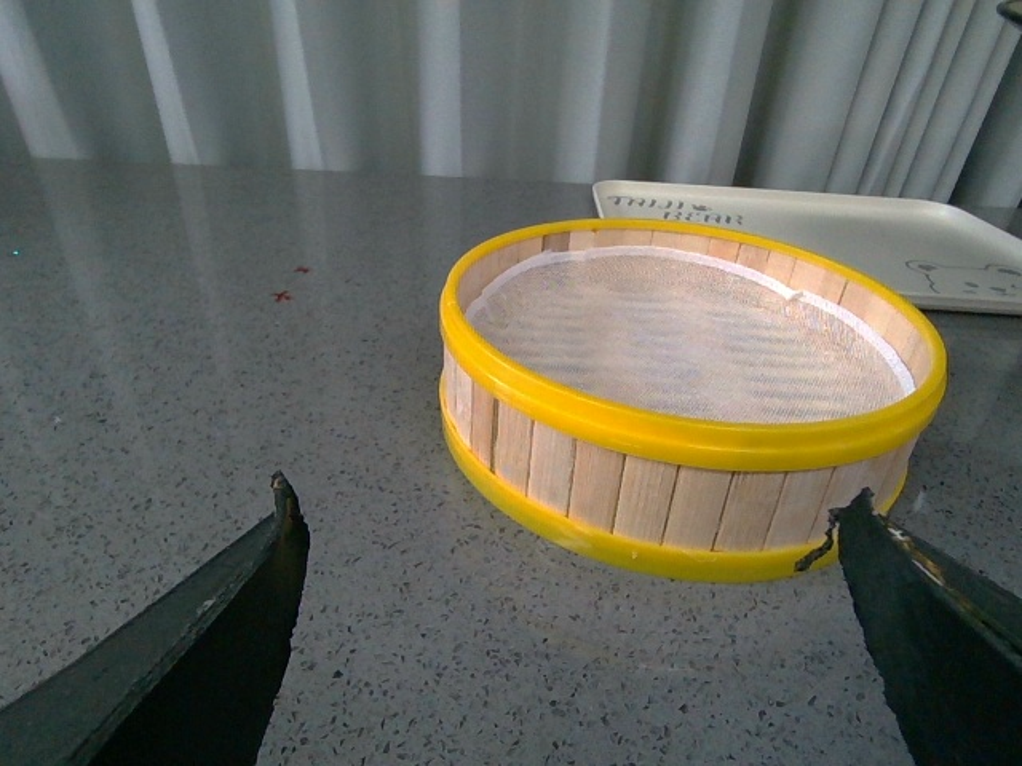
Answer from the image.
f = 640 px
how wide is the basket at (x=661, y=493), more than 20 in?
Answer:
No.
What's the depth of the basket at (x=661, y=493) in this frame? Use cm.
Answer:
21.6
